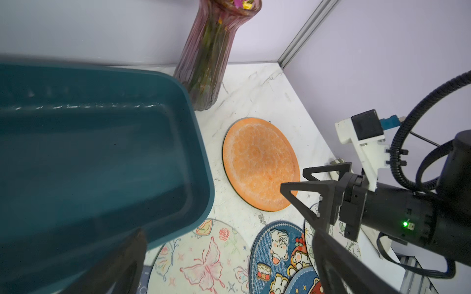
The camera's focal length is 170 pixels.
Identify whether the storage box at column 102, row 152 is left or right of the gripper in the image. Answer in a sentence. In the photo, the storage box at column 102, row 152 is found to the left of the gripper.
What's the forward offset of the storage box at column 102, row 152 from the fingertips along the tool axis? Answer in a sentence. In the pointing direction, the distance still to close between the jaws and the storage box at column 102, row 152 is 0.164 meters.
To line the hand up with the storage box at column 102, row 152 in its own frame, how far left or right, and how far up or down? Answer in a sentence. The alignment correction needed for the storage box at column 102, row 152 in gripper coordinates is 0.205 meters to the left and 0.039 meters down.
